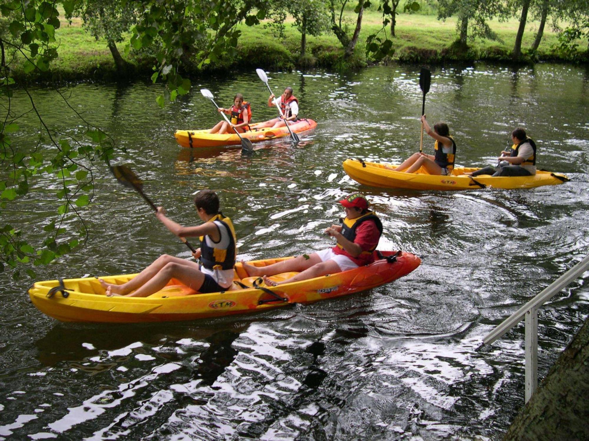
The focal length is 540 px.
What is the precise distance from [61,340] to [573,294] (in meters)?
5.81

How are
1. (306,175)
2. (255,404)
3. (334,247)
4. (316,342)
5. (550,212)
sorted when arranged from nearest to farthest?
(255,404), (316,342), (334,247), (550,212), (306,175)

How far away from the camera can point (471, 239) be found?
8273mm

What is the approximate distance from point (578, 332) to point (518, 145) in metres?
8.82

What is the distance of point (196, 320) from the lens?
5.91 metres

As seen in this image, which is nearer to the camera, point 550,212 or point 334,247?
point 334,247

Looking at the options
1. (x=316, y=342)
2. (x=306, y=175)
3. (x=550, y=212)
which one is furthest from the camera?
(x=306, y=175)

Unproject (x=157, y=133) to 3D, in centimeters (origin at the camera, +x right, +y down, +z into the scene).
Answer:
(-353, -224, 1396)

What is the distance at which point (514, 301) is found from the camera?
6.46 metres

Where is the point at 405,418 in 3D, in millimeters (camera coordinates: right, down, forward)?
(911, 1624, 4445)

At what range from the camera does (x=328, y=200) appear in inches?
385

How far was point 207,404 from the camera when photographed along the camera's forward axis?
4.63 meters

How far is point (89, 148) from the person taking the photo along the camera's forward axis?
11.9 feet

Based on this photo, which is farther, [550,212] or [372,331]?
[550,212]

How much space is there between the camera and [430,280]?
6957 millimetres

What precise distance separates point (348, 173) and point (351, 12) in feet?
85.1

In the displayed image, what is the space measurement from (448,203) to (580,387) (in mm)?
7803

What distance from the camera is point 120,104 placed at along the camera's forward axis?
17141 millimetres

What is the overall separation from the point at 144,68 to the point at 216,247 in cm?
1865

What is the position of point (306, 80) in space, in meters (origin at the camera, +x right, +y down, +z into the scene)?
(0.52, -5.93, 23.06)

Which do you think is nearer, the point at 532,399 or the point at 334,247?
the point at 532,399

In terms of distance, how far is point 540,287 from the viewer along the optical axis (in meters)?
6.79

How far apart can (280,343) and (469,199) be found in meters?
5.72
